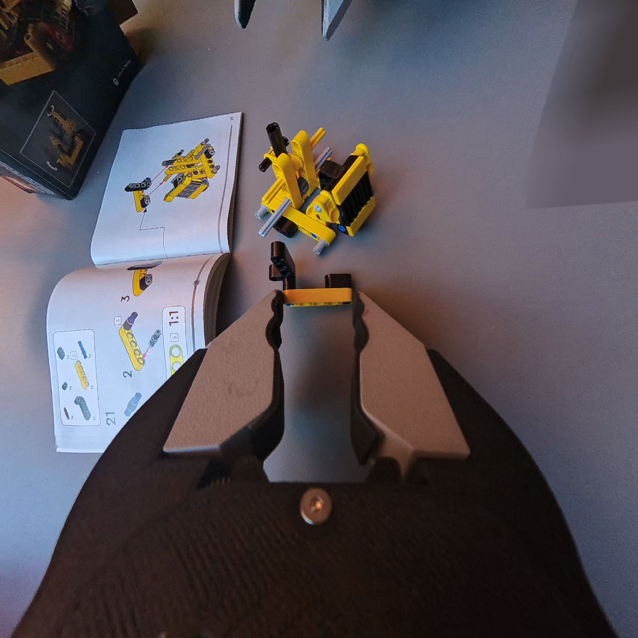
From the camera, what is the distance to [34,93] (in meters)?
0.175

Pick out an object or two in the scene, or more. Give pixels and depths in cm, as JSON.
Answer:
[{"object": "yellow beam", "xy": [317, 297], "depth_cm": 14.7}]

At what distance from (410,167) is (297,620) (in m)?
0.204

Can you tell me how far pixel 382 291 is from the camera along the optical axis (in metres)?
0.155

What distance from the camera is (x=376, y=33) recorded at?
0.206 meters

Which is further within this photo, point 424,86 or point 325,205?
point 424,86

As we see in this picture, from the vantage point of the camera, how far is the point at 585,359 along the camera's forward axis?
0.131 metres

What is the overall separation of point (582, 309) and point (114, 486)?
0.199 meters

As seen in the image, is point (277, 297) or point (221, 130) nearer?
point (277, 297)

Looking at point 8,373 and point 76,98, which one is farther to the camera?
point 76,98

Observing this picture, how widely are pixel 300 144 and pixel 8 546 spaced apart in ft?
0.892

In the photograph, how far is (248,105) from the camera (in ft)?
0.681

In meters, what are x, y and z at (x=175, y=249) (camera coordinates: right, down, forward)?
(-0.096, -0.046, 0.179)

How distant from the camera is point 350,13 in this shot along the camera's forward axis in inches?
8.50

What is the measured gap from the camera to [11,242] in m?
0.207

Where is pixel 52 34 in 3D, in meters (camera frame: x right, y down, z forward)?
(-0.176, -0.189, 0.177)

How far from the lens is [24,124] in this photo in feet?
0.566

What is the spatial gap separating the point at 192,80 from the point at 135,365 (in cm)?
23.7
